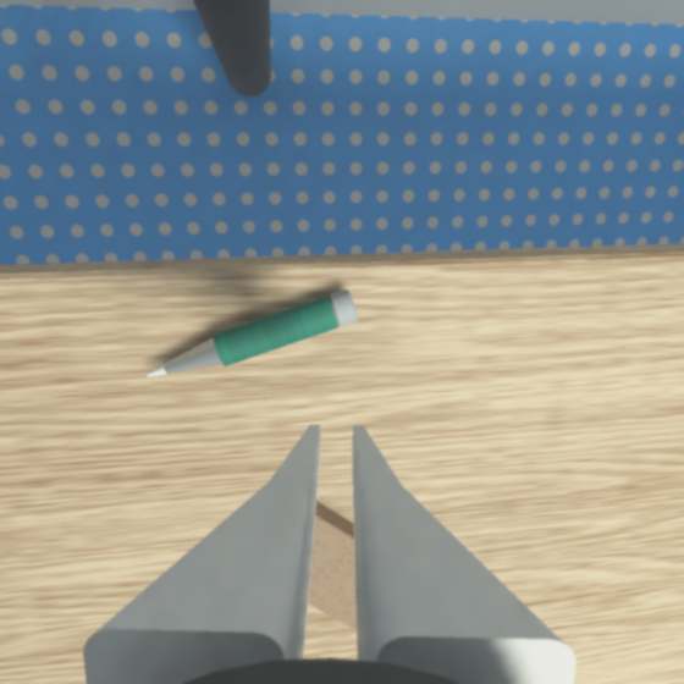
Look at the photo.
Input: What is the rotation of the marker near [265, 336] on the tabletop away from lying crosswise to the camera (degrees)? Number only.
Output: 18
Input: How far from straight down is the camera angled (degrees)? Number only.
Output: 19
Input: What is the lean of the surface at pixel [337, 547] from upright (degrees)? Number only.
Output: 90
